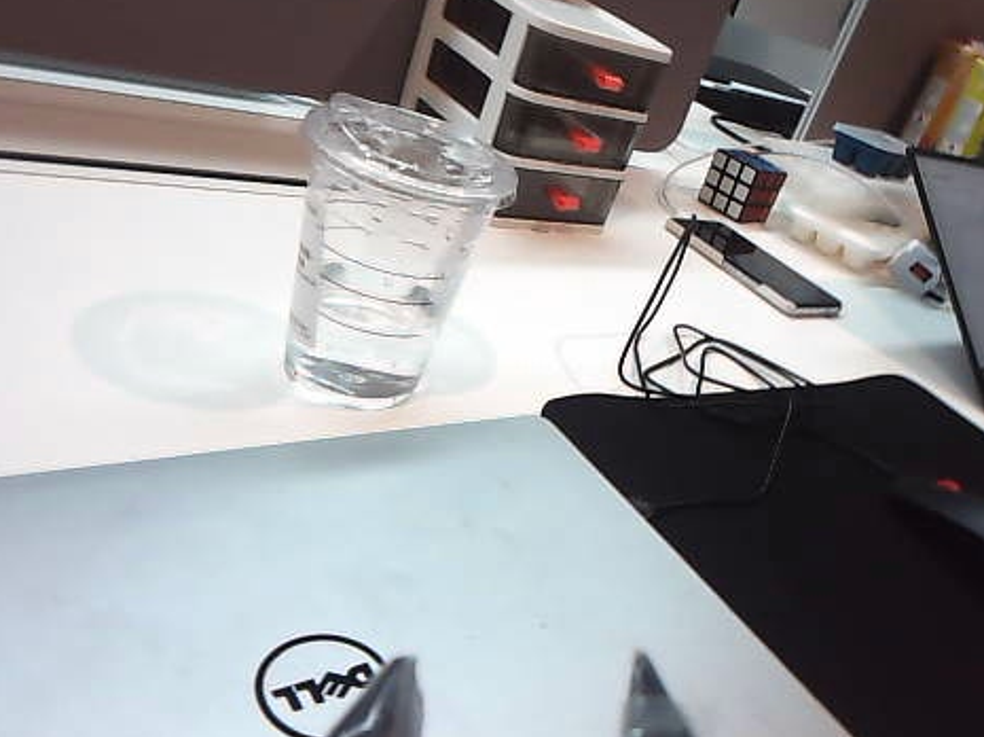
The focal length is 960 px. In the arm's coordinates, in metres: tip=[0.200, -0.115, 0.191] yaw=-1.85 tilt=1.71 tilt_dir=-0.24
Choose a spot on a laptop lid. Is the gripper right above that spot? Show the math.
Laptop lid: at (136, 604)
Spot straight below the gripper: below the image
Error right in the image ≈ -0.092 m
Error up in the image ≈ 0.158 m
Image right, in the arm's axes = (cos(yaw), sin(yaw)) = (cos(-1.85), sin(-1.85)) = (-0.276, -0.961)
Image up, in the arm's axes = (-sin(yaw), cos(yaw)) = (0.961, -0.276)
Move = error right × image right + error up × image up = -0.092 × (-0.276, -0.961) + 0.158 × (0.961, -0.276) = (0.177, 0.045) m
Goal = tip + move = (0.200, -0.115) + (0.177, 0.045) = (0.377, -0.070) m
Length of the move = √(0.177² + 0.045²) = 0.183 m
Lined up (within 0.02 m)? 0.183 ≥ 0.02, so no
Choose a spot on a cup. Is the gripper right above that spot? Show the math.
Cup: at (390, 253)
Spot straight below the gripper: below the image
Error right in the image ≈ -0.068 m
Error up in the image ≈ 0.314 m
Image right, in the arm's axes = (cos(yaw), sin(yaw)) = (cos(-1.85), sin(-1.85)) = (-0.276, -0.961)
Image up, in the arm's axes = (-sin(yaw), cos(yaw)) = (0.961, -0.276)
Move = error right × image right + error up × image up = -0.068 × (-0.276, -0.961) + 0.314 × (0.961, -0.276) = (0.321, -0.021) m
Goal = tip + move = (0.200, -0.115) + (0.321, -0.021) = (0.521, -0.136) m
Length of the move = √(0.321² + (-0.021)²) = 0.322 m
Lined up (within 0.02 m)? 0.322 ≥ 0.02, so no
